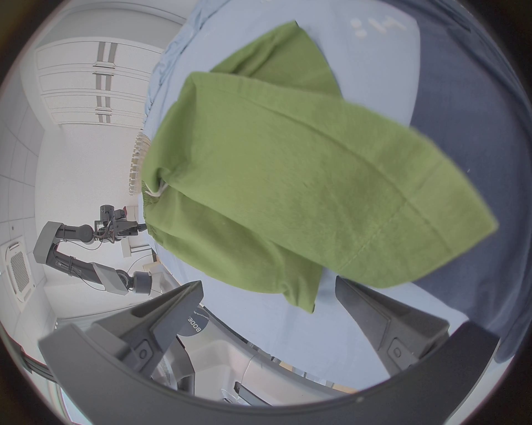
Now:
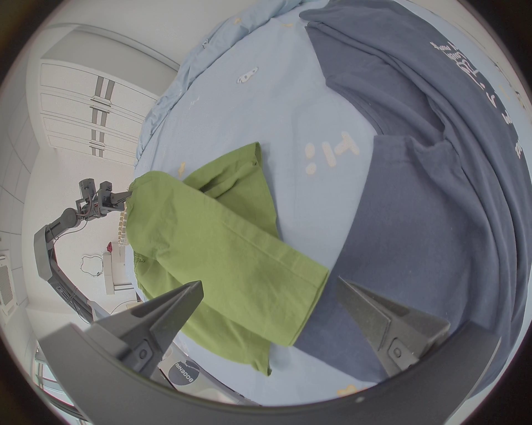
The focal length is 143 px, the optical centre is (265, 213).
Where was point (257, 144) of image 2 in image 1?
[295, 21]
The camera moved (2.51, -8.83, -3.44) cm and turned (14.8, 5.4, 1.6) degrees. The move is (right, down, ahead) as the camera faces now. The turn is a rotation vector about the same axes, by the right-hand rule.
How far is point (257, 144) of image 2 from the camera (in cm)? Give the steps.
In image 1: (295, 21)
Lens distortion: too large to triangulate
Depth by eye: about 15.0 cm
